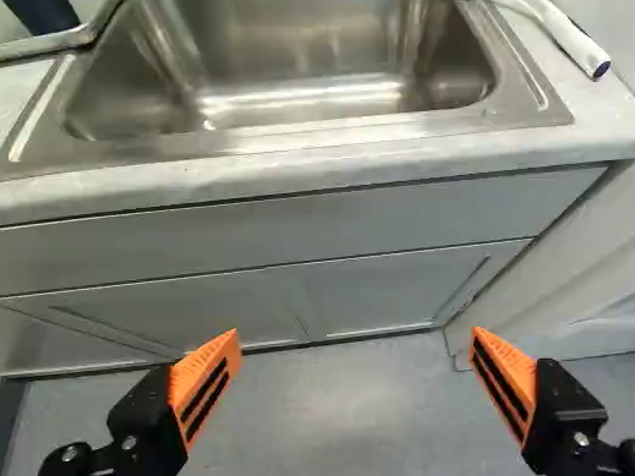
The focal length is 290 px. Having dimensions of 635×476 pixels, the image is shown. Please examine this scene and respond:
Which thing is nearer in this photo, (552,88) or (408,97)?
(552,88)

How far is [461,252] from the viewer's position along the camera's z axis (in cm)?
47.5

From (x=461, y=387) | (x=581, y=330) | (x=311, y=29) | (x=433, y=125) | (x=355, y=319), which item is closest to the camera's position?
(x=433, y=125)

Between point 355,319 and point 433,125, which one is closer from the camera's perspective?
point 433,125

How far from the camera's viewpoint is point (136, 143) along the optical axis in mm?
346

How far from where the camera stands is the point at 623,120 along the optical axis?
0.29 meters

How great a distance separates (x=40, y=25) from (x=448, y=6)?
598 millimetres

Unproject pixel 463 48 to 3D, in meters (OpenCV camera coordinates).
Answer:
(0.218, -0.283, 0.442)

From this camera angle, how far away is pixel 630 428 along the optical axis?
2.556ft

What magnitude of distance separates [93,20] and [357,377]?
105.1 cm

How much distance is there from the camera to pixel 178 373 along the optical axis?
0.14 metres

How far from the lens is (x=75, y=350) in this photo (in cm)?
80.2

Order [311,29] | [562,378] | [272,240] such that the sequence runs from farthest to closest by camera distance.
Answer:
[311,29]
[272,240]
[562,378]

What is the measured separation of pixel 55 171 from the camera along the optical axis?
33.6cm

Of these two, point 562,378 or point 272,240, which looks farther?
point 272,240

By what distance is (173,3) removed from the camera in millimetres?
572

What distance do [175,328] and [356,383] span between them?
0.61 m

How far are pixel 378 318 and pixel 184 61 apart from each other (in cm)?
71.7

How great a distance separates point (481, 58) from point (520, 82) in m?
0.08

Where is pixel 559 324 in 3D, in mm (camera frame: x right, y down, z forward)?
(414, 147, 441)

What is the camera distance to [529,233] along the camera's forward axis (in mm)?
434

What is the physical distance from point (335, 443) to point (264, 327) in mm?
487

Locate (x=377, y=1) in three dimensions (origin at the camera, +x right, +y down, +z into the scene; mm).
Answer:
(116, -445, 588)
